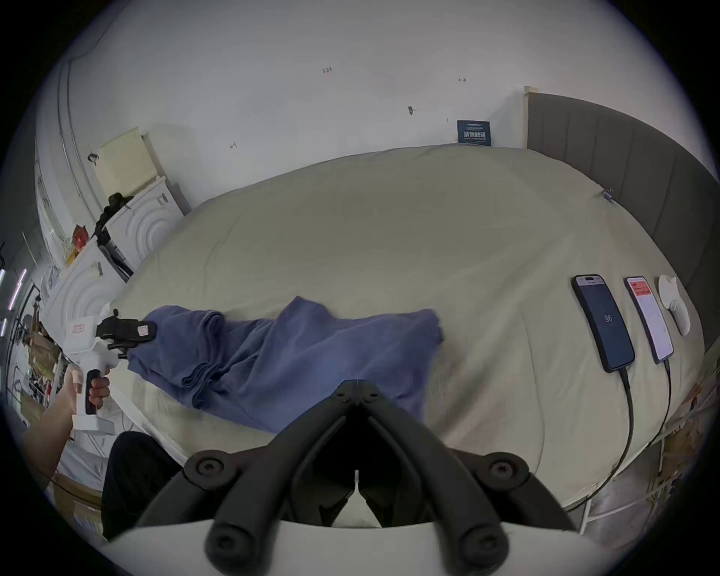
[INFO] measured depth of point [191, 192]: 112.5 centimetres.
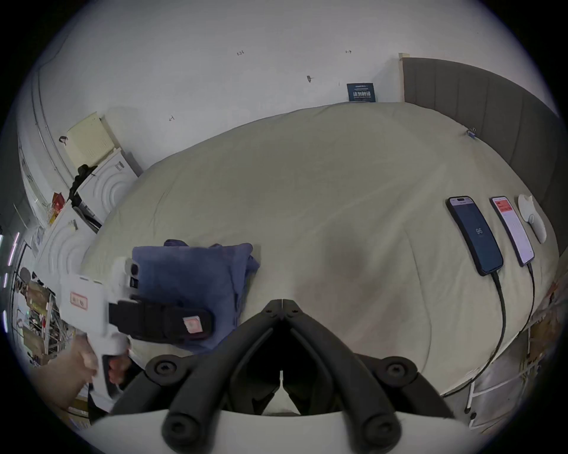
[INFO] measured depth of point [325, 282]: 19.2 centimetres.
